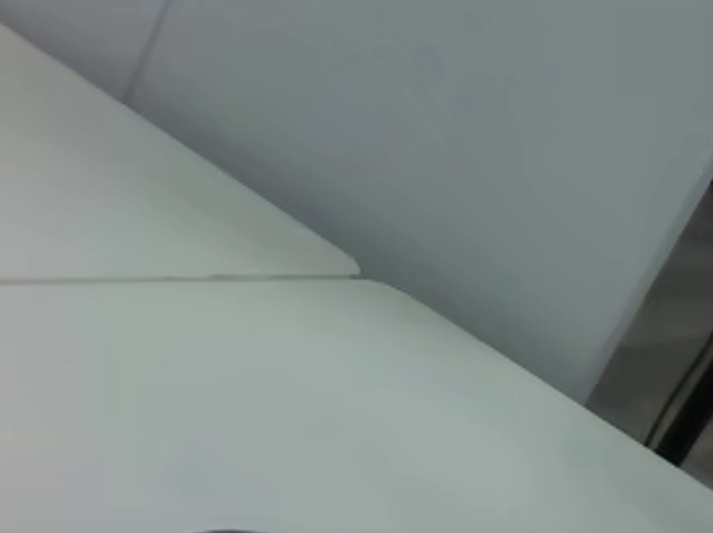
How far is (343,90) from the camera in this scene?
1006 mm

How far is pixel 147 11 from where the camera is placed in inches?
42.04

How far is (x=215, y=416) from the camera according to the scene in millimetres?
643

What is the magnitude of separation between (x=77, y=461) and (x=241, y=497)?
0.066 metres

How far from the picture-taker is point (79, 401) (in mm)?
598

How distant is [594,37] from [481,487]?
33.1 cm

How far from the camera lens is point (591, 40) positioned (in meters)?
0.934

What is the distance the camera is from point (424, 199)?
3.237ft

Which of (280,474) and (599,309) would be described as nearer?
(280,474)

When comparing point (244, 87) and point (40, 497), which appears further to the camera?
point (244, 87)

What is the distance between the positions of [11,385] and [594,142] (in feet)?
1.504

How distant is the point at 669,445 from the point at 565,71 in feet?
3.014

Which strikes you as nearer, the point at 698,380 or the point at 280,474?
the point at 280,474

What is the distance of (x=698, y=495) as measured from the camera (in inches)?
33.72

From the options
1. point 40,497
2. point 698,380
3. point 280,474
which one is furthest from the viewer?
point 698,380

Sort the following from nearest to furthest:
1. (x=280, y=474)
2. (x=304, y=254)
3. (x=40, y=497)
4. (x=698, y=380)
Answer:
(x=40, y=497)
(x=280, y=474)
(x=304, y=254)
(x=698, y=380)

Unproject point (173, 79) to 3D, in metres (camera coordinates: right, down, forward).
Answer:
(-0.121, -0.124, 1.062)

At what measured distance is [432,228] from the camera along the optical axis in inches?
38.80

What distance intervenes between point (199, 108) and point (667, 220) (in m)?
0.323

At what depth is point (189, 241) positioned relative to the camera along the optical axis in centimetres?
85.5

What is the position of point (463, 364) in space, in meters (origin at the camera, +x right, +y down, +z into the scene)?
(0.060, 0.055, 0.881)

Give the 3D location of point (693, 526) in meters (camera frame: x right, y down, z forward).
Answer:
(0.171, 0.132, 0.803)

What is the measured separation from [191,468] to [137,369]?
3.02 inches
